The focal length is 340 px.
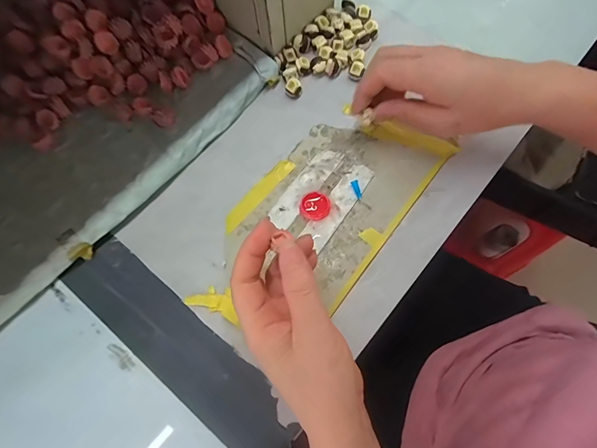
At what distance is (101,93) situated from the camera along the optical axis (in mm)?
348

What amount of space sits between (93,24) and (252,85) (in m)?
0.155

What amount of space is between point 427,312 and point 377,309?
0.268 meters

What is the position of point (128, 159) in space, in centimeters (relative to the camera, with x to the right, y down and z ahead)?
(-15.6, -5.9, 32.5)

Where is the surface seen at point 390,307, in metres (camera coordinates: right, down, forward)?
(0.078, 0.071, 0.281)

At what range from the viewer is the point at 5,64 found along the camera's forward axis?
359 mm

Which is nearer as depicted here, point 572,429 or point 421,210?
point 572,429

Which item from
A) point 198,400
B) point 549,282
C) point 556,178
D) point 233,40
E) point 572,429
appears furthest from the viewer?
point 549,282

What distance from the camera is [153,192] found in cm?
32.3

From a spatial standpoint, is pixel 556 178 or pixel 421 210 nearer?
pixel 421 210

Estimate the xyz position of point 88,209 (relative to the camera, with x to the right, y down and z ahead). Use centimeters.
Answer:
(-18.3, -1.1, 30.7)

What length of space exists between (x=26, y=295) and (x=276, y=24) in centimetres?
32.4

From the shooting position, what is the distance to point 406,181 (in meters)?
0.318

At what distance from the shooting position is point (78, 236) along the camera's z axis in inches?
11.78

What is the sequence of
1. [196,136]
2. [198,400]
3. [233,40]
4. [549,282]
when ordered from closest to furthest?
[198,400], [196,136], [233,40], [549,282]

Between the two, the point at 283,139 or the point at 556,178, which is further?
the point at 556,178

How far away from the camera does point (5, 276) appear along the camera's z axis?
0.941ft

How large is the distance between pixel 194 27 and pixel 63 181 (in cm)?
19.7

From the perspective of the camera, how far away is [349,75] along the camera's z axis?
36.3 centimetres

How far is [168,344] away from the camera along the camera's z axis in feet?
0.906

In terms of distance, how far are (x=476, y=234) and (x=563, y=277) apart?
0.269 m

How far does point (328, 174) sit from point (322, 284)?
10.5cm

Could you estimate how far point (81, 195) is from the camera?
1.022 ft
